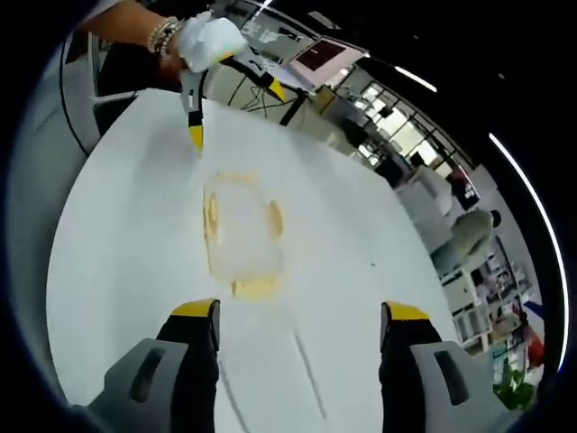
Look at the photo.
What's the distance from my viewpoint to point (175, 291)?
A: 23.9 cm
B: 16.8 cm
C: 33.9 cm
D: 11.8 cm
B

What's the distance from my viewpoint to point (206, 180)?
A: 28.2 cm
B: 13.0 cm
A

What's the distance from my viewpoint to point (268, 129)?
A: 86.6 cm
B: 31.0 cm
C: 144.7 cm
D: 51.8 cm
D

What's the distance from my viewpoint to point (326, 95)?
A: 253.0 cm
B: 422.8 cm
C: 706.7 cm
B

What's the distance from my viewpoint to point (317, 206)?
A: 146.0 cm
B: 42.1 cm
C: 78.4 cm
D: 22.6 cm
B

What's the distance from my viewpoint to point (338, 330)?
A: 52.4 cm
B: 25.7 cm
B

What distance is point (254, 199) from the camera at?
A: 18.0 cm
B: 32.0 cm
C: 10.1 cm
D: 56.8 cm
B

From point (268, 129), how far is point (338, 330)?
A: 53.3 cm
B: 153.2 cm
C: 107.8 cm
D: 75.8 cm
A

